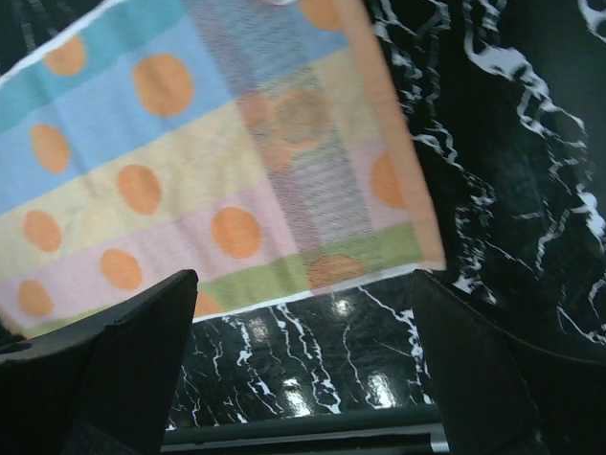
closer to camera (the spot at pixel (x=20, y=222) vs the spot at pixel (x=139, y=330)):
the spot at pixel (x=139, y=330)
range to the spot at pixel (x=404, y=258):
266 mm
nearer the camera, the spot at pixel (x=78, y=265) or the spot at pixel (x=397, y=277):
the spot at pixel (x=397, y=277)
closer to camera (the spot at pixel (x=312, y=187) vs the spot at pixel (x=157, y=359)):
the spot at pixel (x=157, y=359)
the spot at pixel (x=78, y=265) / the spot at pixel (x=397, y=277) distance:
302 mm
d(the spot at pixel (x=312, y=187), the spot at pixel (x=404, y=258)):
82 mm
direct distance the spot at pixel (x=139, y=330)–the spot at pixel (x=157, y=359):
17 mm
